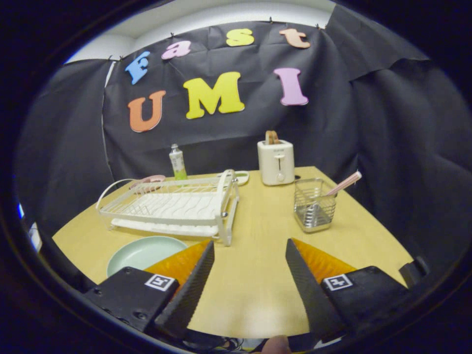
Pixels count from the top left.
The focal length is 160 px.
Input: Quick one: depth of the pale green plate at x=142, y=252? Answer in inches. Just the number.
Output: 9.4
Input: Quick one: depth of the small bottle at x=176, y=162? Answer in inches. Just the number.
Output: 24.4
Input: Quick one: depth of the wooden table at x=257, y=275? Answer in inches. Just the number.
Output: 8.3
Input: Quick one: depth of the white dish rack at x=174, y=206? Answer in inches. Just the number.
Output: 17.5
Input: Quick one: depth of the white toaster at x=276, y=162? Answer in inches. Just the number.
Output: 21.7
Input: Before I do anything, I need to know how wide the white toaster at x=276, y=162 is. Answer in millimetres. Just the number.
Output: 126
